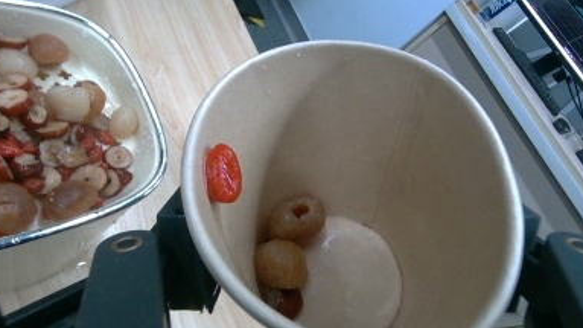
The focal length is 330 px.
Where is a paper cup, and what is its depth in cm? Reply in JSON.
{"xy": [404, 164], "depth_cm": 11.7}
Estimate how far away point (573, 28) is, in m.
1.32
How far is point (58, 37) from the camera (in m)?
0.21
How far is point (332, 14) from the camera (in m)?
1.62
